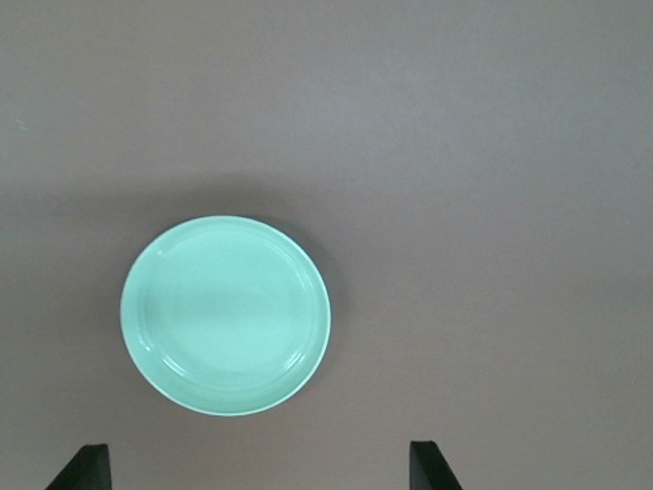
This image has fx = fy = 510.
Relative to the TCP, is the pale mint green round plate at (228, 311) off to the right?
no
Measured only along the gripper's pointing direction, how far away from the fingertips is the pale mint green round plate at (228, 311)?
0.335 meters
